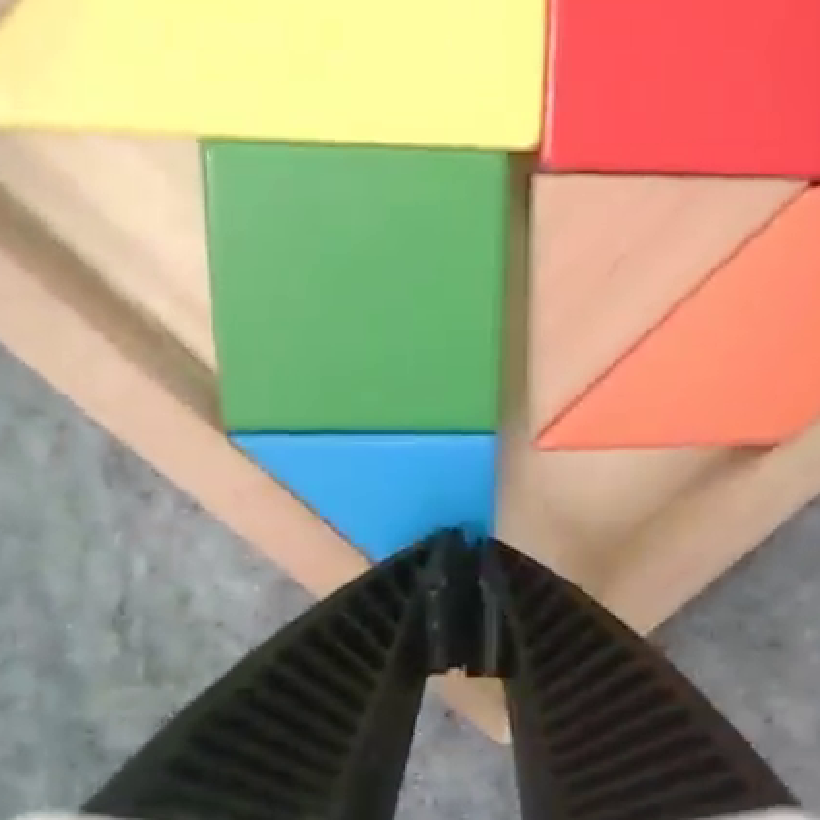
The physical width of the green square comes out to four centimetres.
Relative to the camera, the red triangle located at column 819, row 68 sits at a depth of eleven centimetres.
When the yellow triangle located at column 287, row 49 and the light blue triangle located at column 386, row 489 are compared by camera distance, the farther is the light blue triangle.
